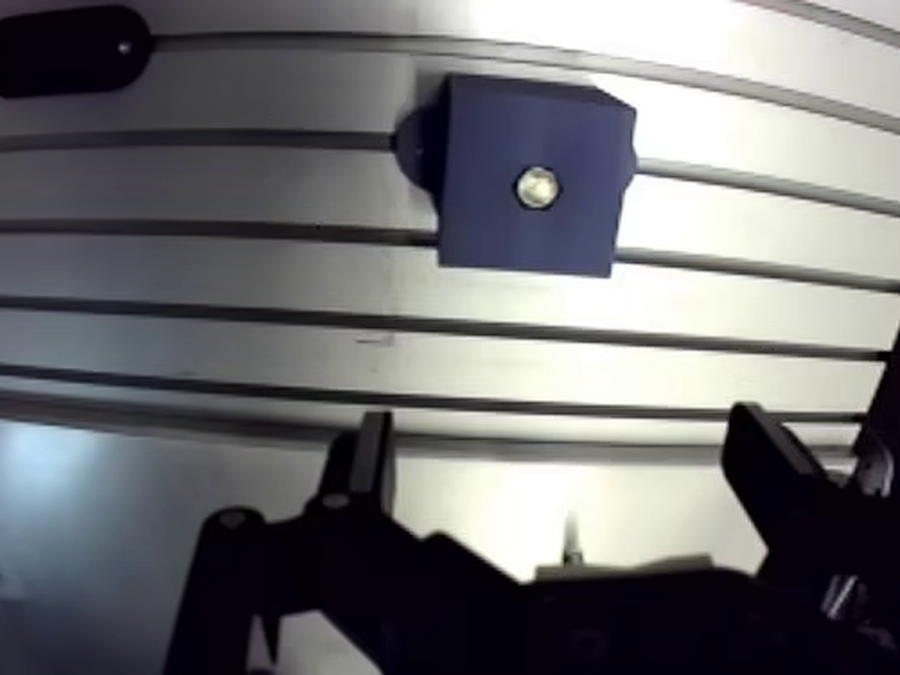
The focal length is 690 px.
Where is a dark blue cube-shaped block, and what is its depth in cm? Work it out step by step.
Pixel: (545, 128)
Edges: (444, 169), (627, 182)
Size in the image = sqrt((627 - 444)**2 + (182 - 169)**2) = 183 px
True size ~ 7.5 cm
Depth = focal length * true size / size in the image = 690 * 7.5 / 183 = 28.3 cm
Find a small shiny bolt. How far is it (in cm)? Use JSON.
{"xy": [536, 189], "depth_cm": 27.0}
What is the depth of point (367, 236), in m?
0.36
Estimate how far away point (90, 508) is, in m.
0.43
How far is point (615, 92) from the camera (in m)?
0.32
